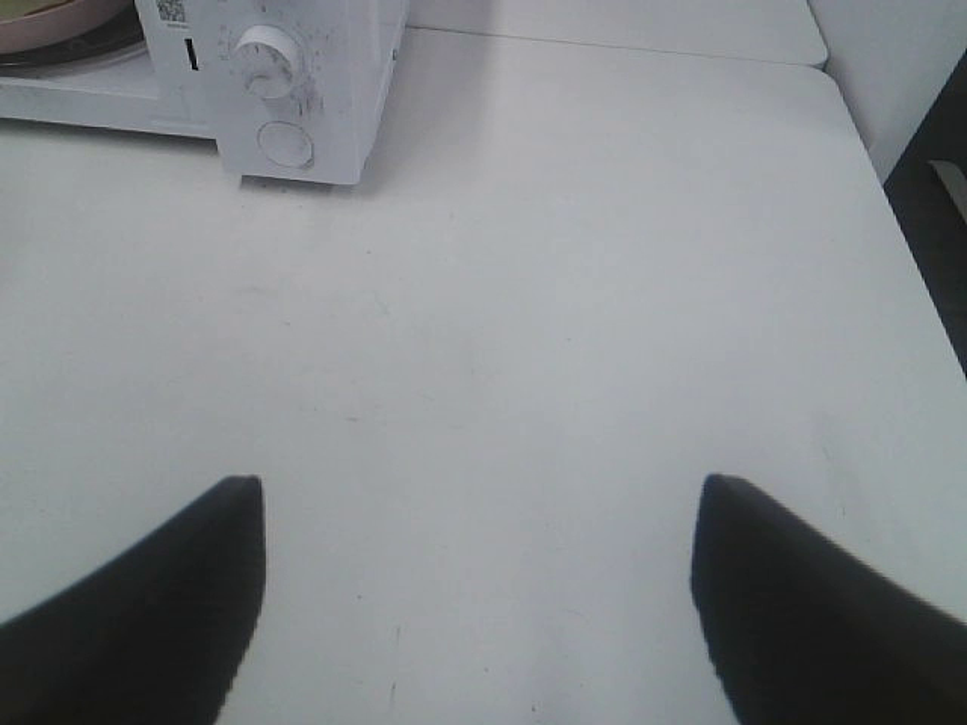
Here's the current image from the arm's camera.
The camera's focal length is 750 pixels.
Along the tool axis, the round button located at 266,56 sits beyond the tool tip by 14.0 in.
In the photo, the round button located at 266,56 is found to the left of the gripper.
